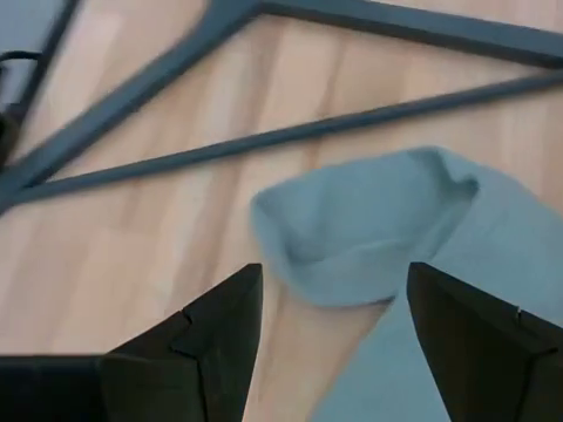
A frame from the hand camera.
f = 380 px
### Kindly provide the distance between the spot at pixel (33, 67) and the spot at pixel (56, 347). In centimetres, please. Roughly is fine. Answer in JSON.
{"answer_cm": 23}

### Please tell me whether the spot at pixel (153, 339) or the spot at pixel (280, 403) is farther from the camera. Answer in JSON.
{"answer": "spot at pixel (280, 403)"}

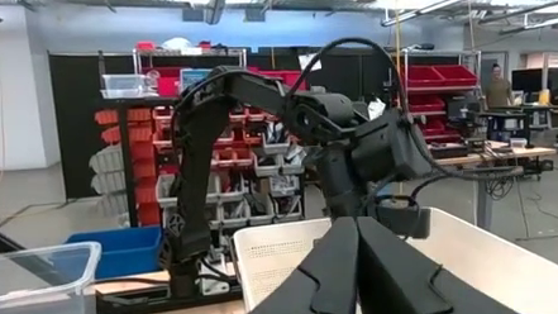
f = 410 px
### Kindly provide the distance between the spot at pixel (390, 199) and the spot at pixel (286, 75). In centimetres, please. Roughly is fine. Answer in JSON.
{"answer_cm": 215}

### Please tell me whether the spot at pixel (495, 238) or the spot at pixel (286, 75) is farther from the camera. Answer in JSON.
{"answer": "spot at pixel (286, 75)"}

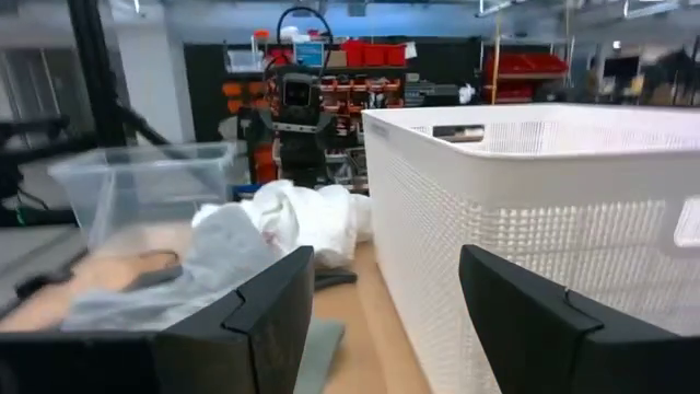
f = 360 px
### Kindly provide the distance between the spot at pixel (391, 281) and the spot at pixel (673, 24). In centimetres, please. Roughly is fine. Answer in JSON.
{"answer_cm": 699}

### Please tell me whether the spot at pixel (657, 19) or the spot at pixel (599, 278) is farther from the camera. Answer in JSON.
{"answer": "spot at pixel (657, 19)"}

